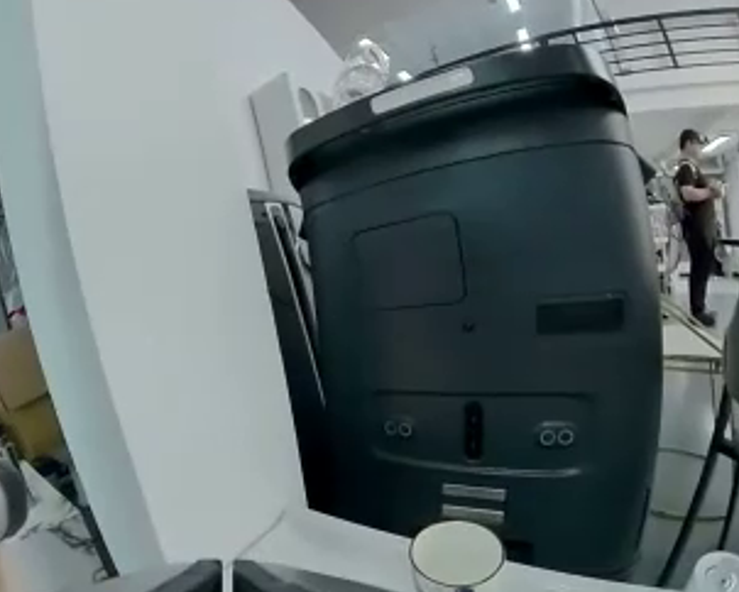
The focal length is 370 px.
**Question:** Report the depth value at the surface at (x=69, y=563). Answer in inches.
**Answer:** 14.3 in

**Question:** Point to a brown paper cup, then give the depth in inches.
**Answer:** I can't answer that: there isn't a brown paper cup in the photo.

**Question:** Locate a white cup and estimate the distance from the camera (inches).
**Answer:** (x=458, y=558), 10.4 in

